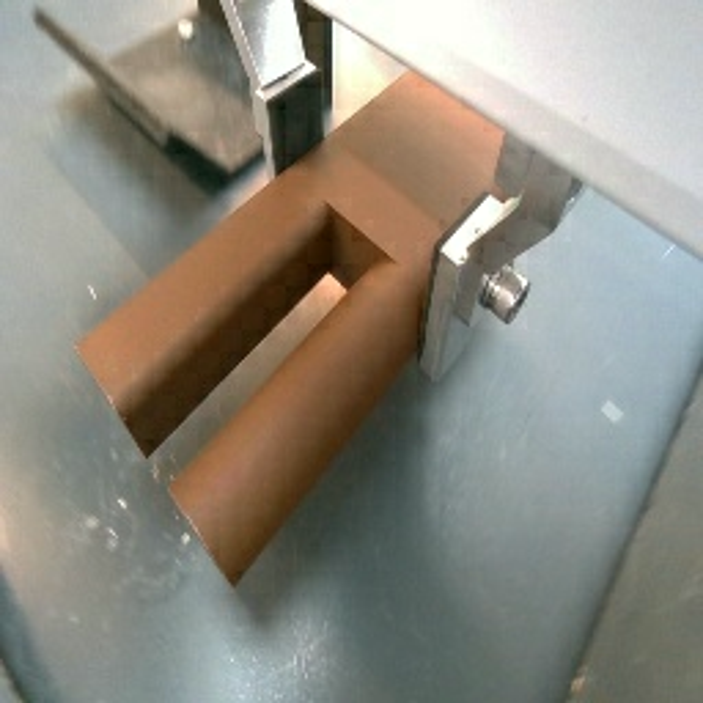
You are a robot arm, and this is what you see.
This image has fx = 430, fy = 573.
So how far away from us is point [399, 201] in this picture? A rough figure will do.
142 mm
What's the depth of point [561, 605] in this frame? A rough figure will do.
134 mm
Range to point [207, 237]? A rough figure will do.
133 mm
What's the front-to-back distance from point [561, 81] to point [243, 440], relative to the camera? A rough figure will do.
42 mm
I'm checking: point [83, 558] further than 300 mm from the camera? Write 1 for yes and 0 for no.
0
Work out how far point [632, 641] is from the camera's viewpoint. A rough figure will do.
116 mm
